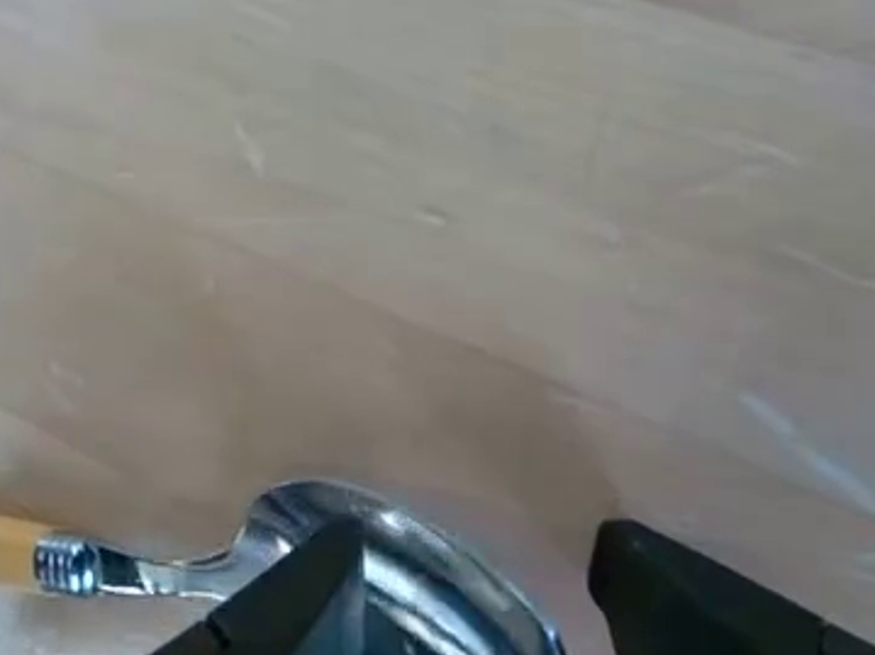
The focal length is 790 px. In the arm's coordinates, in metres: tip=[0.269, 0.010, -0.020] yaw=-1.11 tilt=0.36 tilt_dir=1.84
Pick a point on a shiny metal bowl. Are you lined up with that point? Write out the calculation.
Shiny metal bowl: at (427, 634)
Where the gripper would land: (499, 554)
Offset right in the picture ≈ -0.008 m
Offset up in the picture ≈ -0.011 m
Picture right, in the arm's axes = (cos(yaw), sin(yaw)) = (cos(-1.11), sin(-1.11)) = (0.445, -0.896)
Picture up, in the arm's axes = (-sin(yaw), cos(yaw)) = (0.896, 0.445)
Move = offset right · picture right + offset up · picture up = -0.008 · (0.445, -0.896) + (-0.011) · (0.896, 0.445) = (-0.013, 0.002) m
Goal = tip + move = (0.269, 0.010) + (-0.013, 0.002) = (0.256, 0.012) m
Length of the move = √((-0.013)² + 0.002²) = 0.013 m
Lined up (within 0.02 m)? 0.013 < 0.02, so yes
